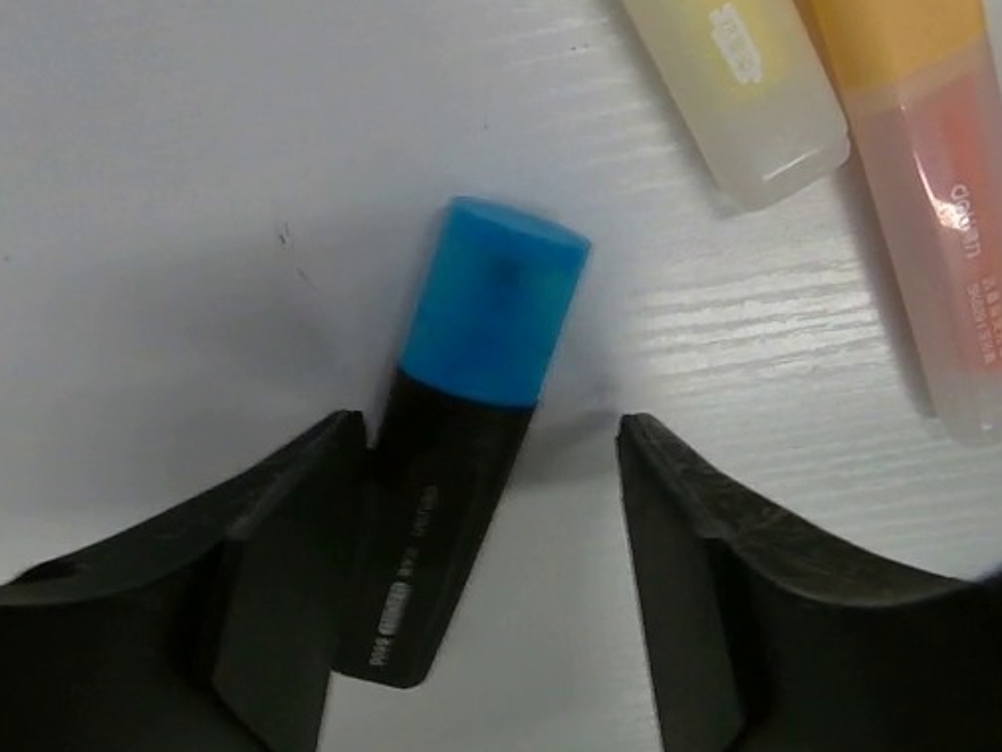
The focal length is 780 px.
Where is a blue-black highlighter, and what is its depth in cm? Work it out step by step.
Position in the image: (457, 491)
Endpoints: (380, 424), (513, 469)
Apparent size = sqrt((513 - 380)^2 + (469 - 424)^2) = 140 px
Physical size: about 2.7 cm
Distance = focal length * physical size / apparent size = 780 * 2.7 / 140 = 15.0 cm
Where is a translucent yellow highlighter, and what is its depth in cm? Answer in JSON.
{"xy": [695, 22], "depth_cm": 12.2}
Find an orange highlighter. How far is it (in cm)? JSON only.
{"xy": [915, 114], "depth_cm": 12.5}
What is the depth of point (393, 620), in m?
0.155
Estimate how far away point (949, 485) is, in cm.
16.8
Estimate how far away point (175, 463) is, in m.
0.157
